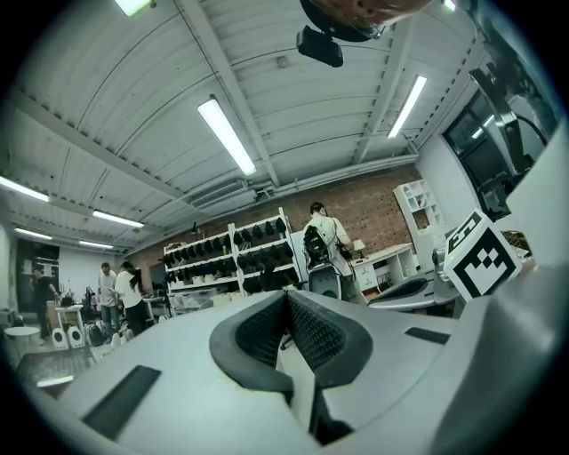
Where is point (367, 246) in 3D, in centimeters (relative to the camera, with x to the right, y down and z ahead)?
(182.7, 47.3, 265.5)

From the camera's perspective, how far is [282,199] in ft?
10.270

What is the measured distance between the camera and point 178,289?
2481 mm

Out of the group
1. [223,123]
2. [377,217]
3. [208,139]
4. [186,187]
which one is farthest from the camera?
[377,217]

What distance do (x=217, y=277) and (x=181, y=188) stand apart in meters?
1.981

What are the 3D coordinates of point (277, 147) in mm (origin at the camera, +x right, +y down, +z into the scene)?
(-109, -1351, 2132)

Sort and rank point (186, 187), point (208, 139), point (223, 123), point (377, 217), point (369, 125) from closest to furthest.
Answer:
point (223, 123) → point (208, 139) → point (369, 125) → point (186, 187) → point (377, 217)

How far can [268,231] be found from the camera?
2.319 metres

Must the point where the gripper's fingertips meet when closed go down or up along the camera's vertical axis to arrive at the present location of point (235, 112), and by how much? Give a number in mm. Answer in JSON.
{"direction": "up", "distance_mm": 1474}

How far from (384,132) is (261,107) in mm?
2444

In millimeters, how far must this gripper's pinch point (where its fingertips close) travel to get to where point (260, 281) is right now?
1710

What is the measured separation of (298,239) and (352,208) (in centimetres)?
156.7

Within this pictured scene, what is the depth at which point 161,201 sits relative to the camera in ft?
7.965

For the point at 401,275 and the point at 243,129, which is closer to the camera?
the point at 243,129

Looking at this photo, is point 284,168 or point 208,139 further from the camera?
point 284,168

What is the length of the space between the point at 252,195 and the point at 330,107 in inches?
84.43

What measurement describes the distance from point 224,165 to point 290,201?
1.597 metres

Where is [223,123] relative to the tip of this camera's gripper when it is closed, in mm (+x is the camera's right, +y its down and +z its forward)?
(-632, -1099, 1016)

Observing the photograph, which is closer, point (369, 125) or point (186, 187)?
point (369, 125)

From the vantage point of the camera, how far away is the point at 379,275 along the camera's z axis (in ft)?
7.720

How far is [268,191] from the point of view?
2871mm

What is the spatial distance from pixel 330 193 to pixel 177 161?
3.082 m

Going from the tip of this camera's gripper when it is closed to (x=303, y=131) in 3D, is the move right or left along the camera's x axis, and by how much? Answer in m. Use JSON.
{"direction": "right", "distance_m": 0.308}

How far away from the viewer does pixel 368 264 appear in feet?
6.720

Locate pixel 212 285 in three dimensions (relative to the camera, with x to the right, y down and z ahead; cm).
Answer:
(-150.4, 128.5, 251.0)

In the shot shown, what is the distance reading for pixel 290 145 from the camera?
7.071ft

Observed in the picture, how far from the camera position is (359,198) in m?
2.860
